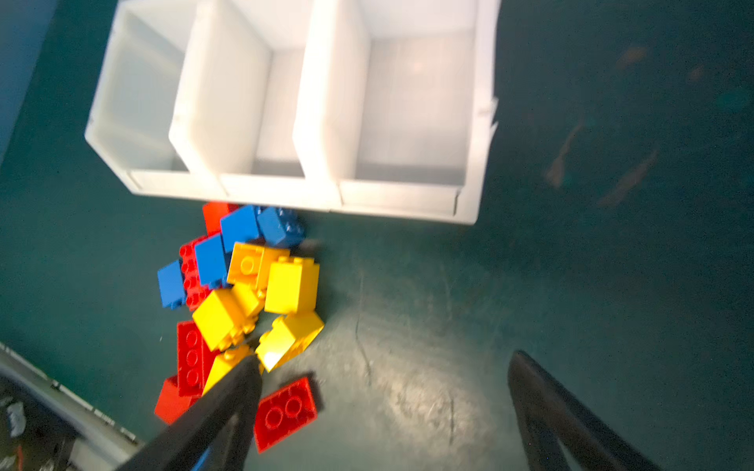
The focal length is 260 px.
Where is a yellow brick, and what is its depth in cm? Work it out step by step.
Position in the image: (294, 273)
Opposite edges: (269, 283), (317, 288)
Span in pixels = sqrt((317 - 269)^2 + (288 - 283)^2) = 48 px
Physical span ≈ 4.2 cm
Depth = focal length * physical span / span in pixels = 260 * 4.2 / 48 = 22.8 cm
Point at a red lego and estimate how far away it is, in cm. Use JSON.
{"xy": [286, 411], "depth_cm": 22.3}
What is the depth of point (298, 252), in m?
0.261
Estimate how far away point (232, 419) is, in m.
0.085
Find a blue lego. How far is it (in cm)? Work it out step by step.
Position in the image: (169, 275)
Opposite edges: (167, 265), (176, 308)
Span in pixels = sqrt((176 - 167)^2 + (308 - 265)^2) = 44 px
Physical span ≈ 4.4 cm
Depth = focal length * physical span / span in pixels = 260 * 4.4 / 44 = 26.0 cm
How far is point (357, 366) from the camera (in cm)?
23.1
